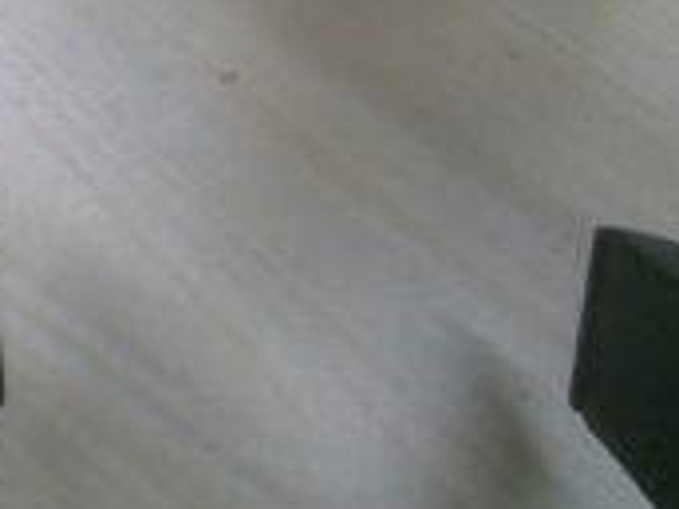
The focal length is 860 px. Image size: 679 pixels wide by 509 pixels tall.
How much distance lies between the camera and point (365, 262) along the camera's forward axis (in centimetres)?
12.8

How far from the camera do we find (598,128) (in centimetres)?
14.3

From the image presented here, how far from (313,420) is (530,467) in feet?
0.098

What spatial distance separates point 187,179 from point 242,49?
25 mm

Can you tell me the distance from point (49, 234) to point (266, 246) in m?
0.032

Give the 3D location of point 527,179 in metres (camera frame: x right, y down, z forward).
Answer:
(0.028, -0.012, 0.137)

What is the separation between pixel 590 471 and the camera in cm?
12.4

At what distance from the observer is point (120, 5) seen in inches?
5.35

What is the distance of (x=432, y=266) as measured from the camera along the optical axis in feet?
0.426

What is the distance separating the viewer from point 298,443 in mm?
118

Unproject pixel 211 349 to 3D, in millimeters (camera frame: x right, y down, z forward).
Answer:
(-18, 13, 120)

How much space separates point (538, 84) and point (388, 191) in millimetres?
32

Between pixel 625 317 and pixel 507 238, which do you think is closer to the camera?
pixel 625 317

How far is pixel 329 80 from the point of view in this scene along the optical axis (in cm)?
13.7

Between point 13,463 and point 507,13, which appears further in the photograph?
point 507,13

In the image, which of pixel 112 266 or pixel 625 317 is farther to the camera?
pixel 112 266

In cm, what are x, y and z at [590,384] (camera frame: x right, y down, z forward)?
(2.8, 1.5, 10.5)

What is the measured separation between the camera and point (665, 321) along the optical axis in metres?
0.087

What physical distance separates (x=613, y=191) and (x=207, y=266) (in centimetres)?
6.4

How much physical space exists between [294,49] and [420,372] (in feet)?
0.180

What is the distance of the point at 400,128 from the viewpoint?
0.448ft
